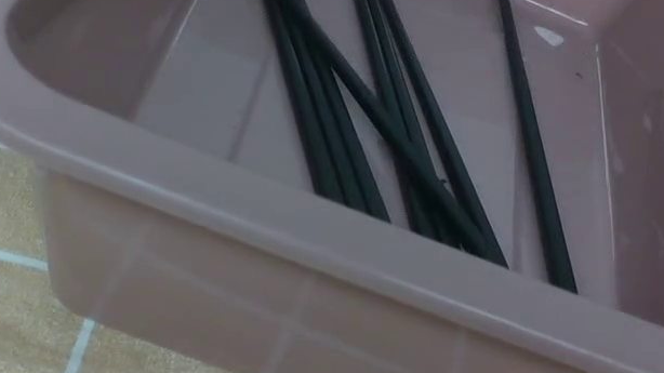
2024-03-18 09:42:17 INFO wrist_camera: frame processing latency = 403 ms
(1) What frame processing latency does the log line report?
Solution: 403 ms
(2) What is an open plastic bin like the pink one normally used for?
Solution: It is normally used for holding, storing or carrying items.
(3) From the camera, how far is the chopsticks located at 326,69? Report lengths in cm. Leave out the unit.
Solution: 36.8
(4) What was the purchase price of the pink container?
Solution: The photo cannot show its price.
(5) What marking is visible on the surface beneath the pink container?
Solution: The tan surface is marked with pale, light-coloured lines.
